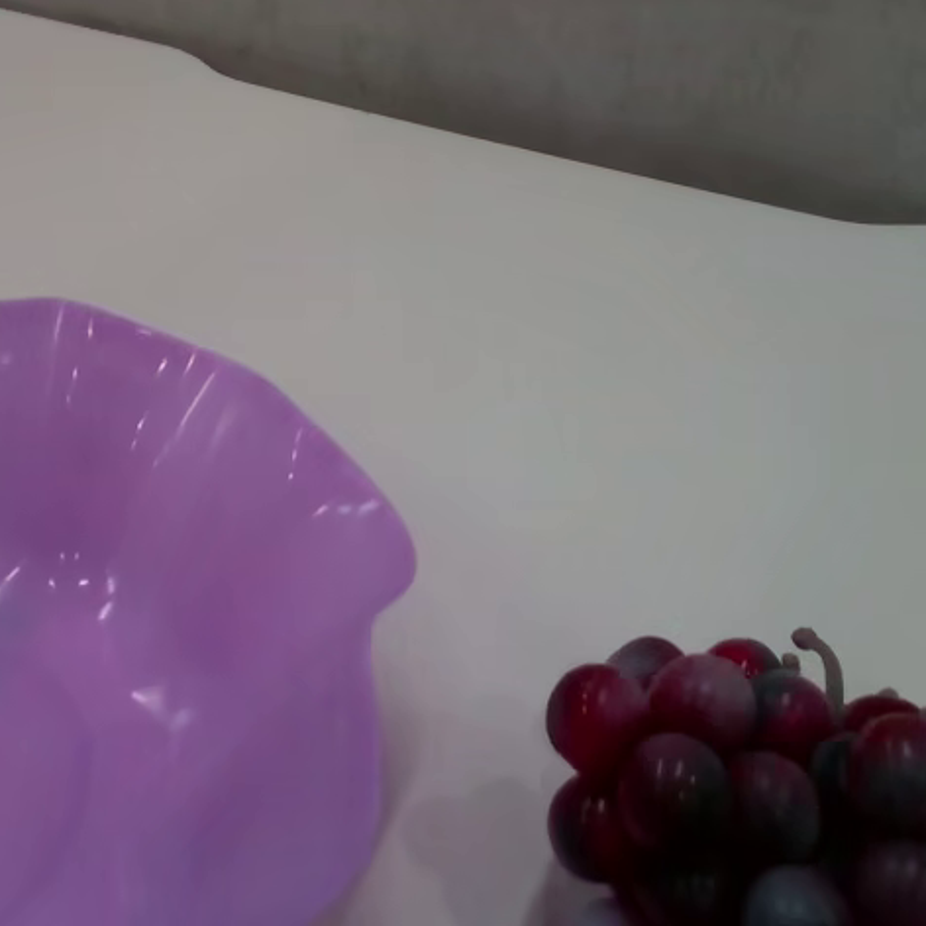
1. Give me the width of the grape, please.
Approximately 1.4 centimeters
